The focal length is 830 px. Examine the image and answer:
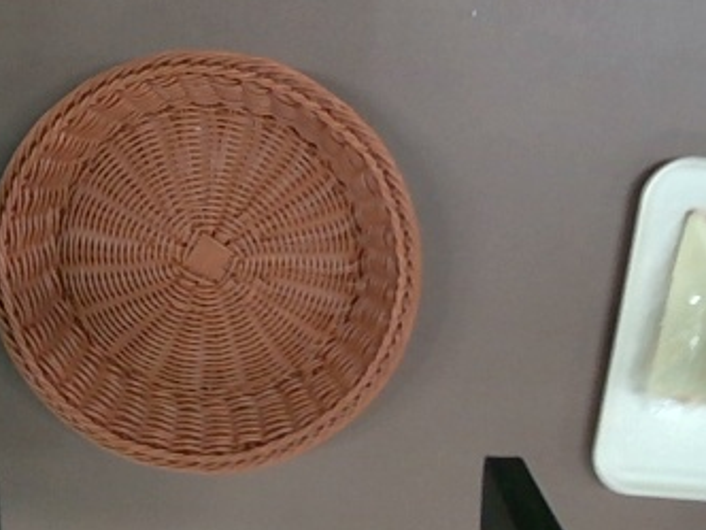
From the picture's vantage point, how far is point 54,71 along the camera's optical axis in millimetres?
567

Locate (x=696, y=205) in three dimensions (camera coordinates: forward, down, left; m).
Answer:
(0.622, -0.045, -0.254)

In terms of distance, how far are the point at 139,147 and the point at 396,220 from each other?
188mm

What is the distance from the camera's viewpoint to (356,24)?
0.574 meters

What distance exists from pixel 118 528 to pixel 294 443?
181mm

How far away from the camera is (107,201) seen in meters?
0.581

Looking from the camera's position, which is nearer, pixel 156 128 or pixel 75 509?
pixel 156 128

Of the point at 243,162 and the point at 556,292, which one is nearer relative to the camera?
the point at 243,162

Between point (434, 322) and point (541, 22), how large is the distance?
0.233 m

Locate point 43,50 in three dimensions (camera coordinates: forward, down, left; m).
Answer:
(0.563, -0.152, 0.219)

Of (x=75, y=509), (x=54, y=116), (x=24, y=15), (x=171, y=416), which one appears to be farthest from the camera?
(x=75, y=509)

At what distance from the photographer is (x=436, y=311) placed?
633 mm

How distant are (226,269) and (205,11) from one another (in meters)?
0.184

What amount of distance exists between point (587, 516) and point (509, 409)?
0.374ft

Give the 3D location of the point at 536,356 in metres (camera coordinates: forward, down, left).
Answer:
(0.647, 0.069, -0.140)

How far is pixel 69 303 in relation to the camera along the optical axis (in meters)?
0.596

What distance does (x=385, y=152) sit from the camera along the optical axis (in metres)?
0.541

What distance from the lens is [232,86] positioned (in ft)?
1.768

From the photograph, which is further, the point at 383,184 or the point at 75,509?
the point at 75,509

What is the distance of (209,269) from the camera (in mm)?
598

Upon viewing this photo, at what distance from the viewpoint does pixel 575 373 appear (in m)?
0.653

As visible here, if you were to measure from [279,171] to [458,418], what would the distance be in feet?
0.786

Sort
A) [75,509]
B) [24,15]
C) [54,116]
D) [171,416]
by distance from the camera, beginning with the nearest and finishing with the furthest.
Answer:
[54,116]
[24,15]
[171,416]
[75,509]
